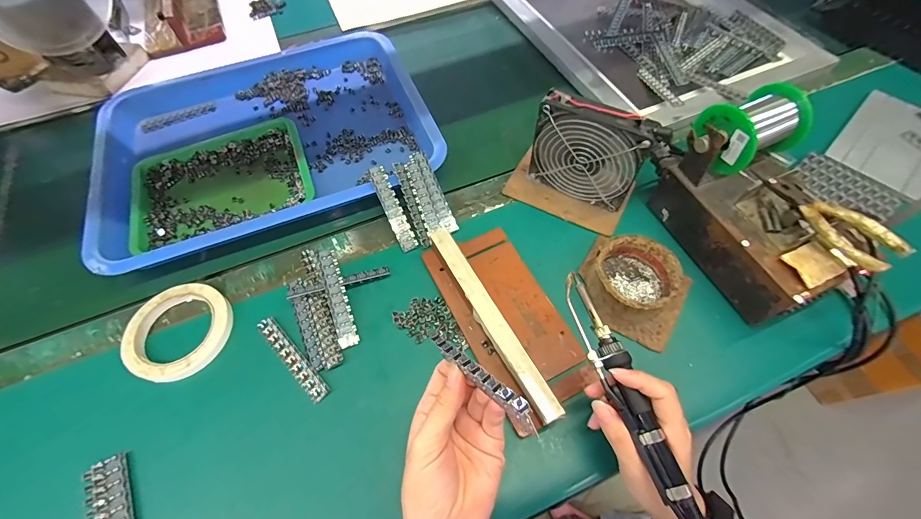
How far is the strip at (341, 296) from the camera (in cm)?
41.3
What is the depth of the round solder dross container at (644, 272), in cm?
41.0
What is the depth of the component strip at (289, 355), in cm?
39.6
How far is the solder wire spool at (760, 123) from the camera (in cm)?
38.7
